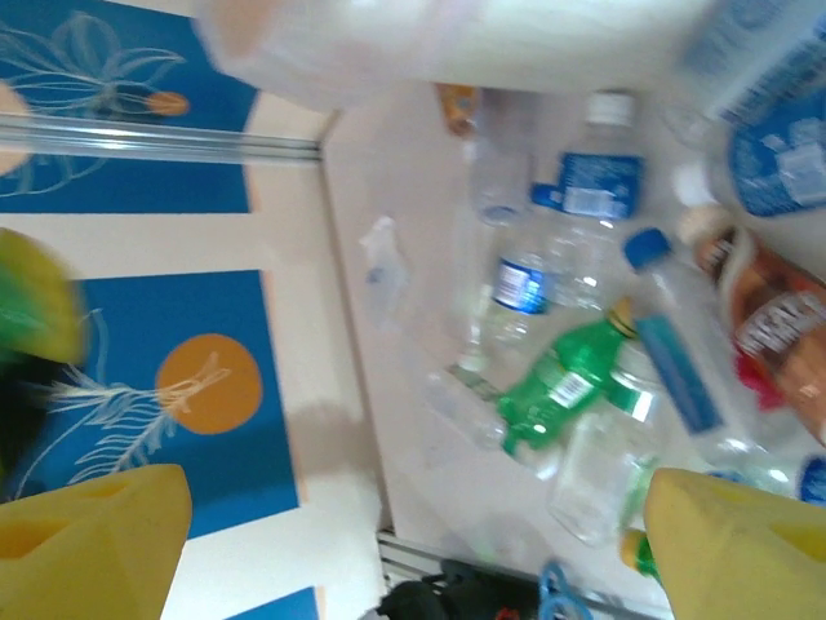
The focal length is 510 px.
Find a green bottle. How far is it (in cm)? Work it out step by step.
Pixel: (565, 380)
Opposite edges: (545, 353), (593, 402)
Size in pixels = sqrt((593 - 545)^2 + (402 - 353)^2) = 69 px
True size ≈ 5.4 cm
Depth = focal length * true size / size in pixels = 510 * 5.4 / 69 = 39.9 cm
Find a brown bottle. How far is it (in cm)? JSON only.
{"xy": [772, 300], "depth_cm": 28.0}
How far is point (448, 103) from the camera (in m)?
0.512
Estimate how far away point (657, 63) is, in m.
0.337
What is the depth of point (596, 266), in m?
0.387
